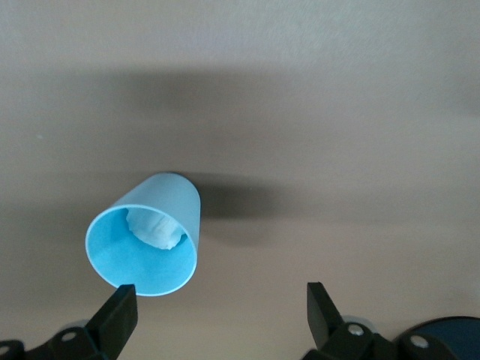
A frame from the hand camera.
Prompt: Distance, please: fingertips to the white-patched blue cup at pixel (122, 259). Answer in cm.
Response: It's 10.8 centimeters.

